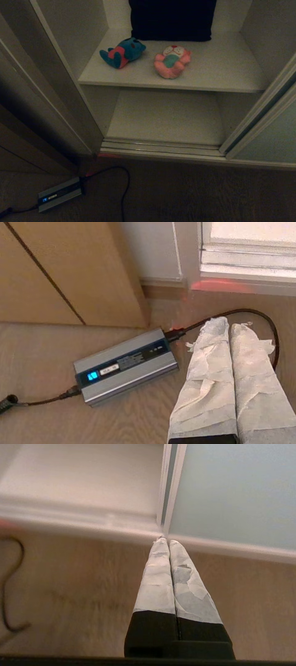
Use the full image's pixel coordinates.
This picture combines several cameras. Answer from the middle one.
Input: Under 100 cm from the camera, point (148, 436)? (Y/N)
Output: Y
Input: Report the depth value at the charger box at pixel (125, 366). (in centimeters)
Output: Around 75 cm
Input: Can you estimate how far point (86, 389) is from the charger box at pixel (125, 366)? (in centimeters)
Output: Around 10 cm
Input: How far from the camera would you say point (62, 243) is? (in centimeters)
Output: Around 58 cm
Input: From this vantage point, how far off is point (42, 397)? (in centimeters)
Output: Around 82 cm
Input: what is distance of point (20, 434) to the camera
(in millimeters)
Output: Around 781 mm
